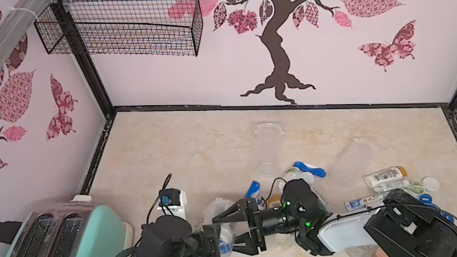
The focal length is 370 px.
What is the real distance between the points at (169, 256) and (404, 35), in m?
0.935
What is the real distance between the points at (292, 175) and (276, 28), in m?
0.429
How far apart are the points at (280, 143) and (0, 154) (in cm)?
70.2
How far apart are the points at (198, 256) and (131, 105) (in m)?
0.807
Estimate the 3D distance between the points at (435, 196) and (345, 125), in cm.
34.3
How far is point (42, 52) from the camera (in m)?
0.863
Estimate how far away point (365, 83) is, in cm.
122.6
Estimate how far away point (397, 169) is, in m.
1.054
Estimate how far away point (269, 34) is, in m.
1.082
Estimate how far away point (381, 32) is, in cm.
107.4
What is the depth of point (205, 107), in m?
1.262
